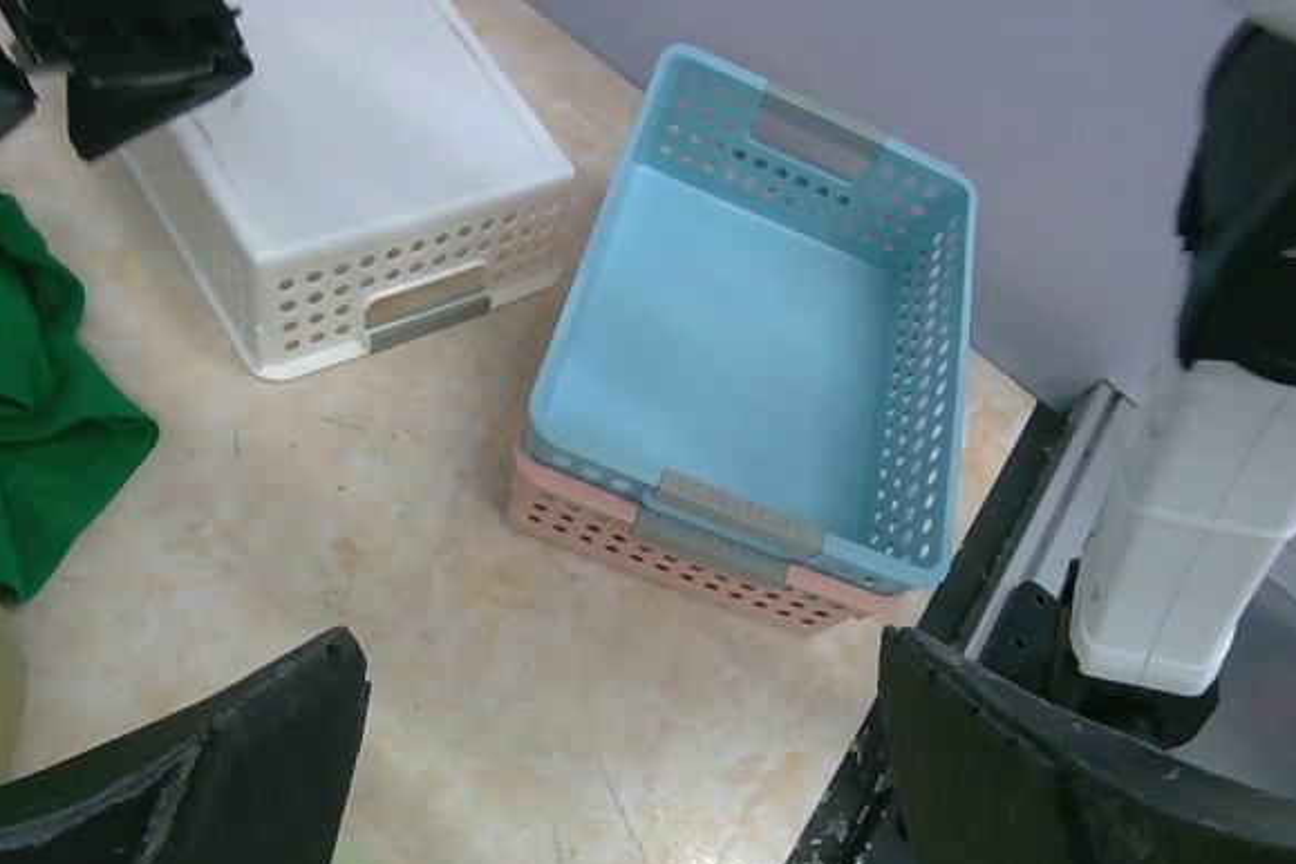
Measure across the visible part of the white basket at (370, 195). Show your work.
True size ≈ 20.9 cm
Edges: (191, 266), (507, 79)
Apparent size = √((507 - 191)² + (266 - 79)²) = 367 px
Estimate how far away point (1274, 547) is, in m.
0.294
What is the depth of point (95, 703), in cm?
38.9
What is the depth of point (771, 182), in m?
0.567
